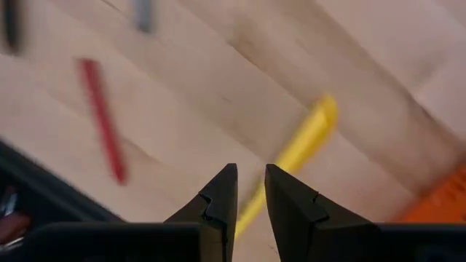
Input: Would shifting the red stick @ (102,119) a little to the left in the picture bring it closer to the yellow stick @ (306,138) there?
Output: No.
Input: Is the red stick @ (102,119) the wrong answer to 'which is more to the left in this image, the red stick @ (102,119) or the yellow stick @ (306,138)?'
Output: No.
